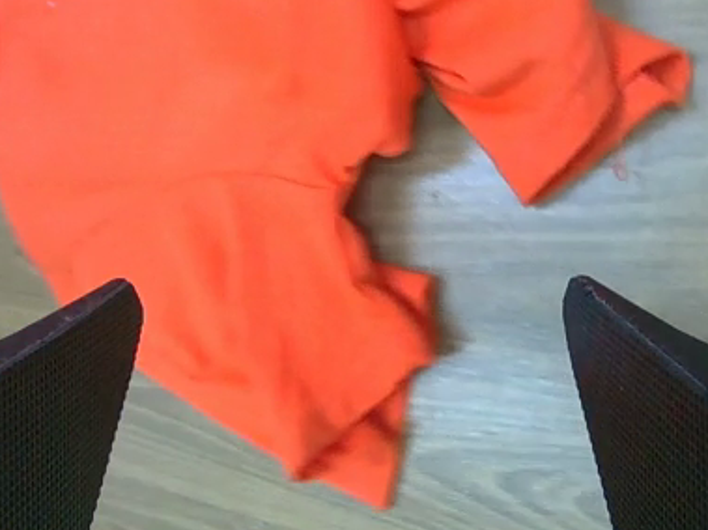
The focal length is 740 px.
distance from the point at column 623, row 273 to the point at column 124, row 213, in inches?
Best guess: 8.8 in.
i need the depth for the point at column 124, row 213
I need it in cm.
I'd say 34.5 cm.
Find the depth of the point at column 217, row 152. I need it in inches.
Roughly 12.1 in from the viewpoint.
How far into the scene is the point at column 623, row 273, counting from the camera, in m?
I'd say 0.248 m.
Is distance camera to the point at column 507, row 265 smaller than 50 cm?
yes
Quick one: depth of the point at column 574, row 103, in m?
Depth: 0.225 m.
